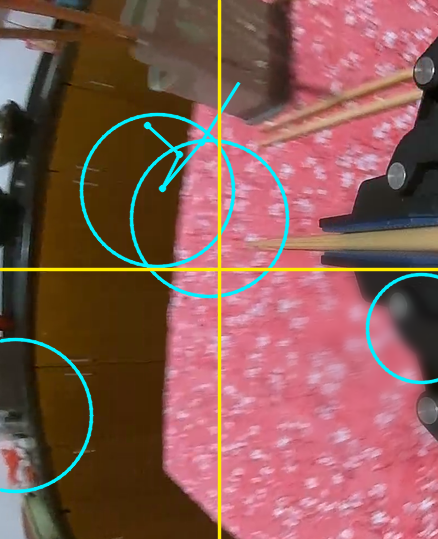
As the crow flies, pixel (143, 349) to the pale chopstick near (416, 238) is 145.4 centimeters.
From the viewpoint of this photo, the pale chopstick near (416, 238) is 7.4 centimeters away.
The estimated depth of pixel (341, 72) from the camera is 22.2 centimeters.
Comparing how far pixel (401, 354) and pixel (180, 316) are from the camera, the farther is pixel (180, 316).
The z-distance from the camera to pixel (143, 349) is 143.2 centimeters.
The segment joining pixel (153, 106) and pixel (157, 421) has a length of 144.9 centimeters.
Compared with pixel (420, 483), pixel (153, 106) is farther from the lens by 123.0 centimeters.
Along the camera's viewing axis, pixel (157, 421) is 147.7 centimeters out.
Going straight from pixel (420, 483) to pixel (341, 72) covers 30.3 centimeters.
